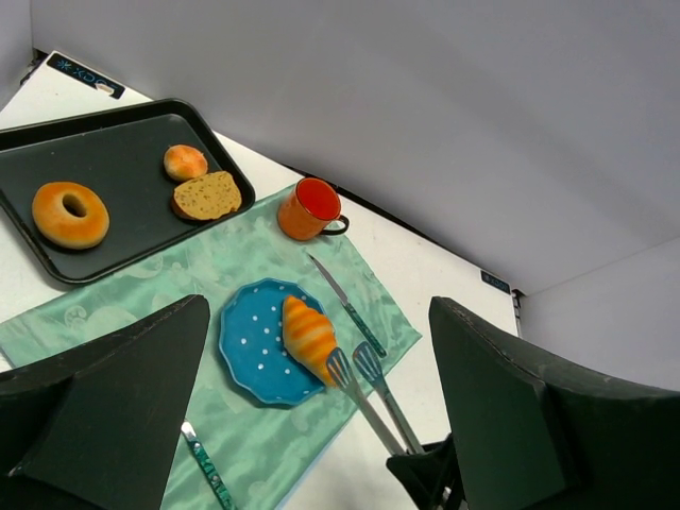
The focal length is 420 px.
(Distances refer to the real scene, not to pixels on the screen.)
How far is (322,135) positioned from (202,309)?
27.35 inches

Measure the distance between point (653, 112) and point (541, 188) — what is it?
214 millimetres

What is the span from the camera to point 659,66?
1.993 feet

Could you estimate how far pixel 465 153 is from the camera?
785 mm

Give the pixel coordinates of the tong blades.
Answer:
[359,397]

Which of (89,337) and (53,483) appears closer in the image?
(53,483)

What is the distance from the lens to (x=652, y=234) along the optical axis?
0.860m

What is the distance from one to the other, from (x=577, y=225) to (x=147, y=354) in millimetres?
973

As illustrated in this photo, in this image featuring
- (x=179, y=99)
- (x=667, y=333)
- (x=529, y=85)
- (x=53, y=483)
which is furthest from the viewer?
(x=667, y=333)

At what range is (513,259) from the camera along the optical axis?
3.323ft

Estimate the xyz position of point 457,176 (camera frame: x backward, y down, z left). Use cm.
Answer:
(-83.5, -16.5, -25.2)

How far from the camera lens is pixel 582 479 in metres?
0.064

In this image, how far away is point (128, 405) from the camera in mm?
93

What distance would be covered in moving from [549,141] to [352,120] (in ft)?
1.160

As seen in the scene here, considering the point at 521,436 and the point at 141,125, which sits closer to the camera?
the point at 521,436

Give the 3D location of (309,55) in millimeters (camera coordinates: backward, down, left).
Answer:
(-663, -325, 35)

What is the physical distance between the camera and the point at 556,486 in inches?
2.76

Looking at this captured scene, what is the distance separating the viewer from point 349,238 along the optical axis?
2.762 feet
